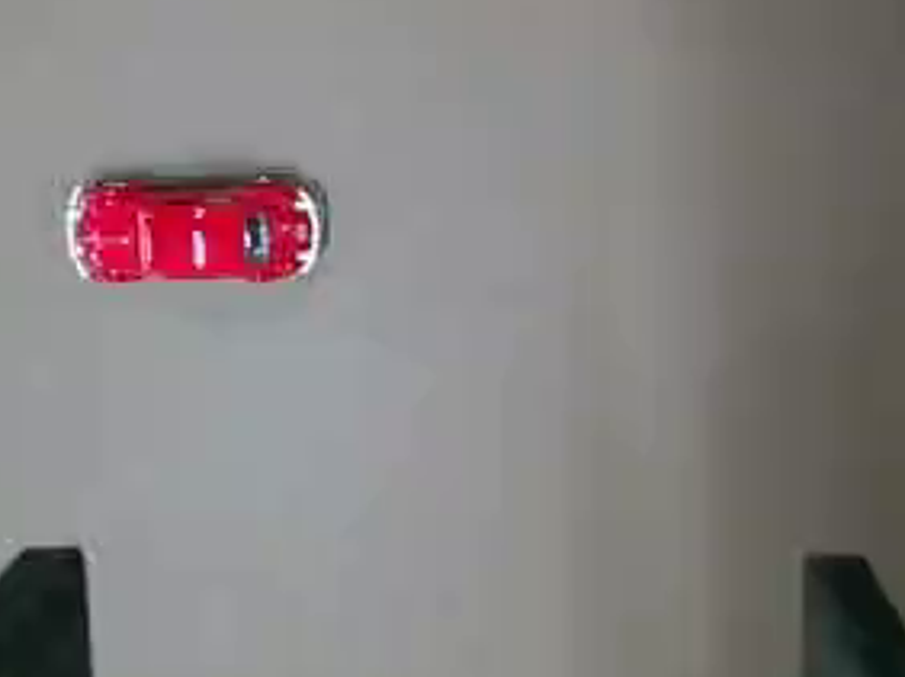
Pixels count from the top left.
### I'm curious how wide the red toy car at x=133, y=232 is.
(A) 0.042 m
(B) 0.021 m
(A)

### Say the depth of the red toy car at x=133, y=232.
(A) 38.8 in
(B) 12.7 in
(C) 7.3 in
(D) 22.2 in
(D)

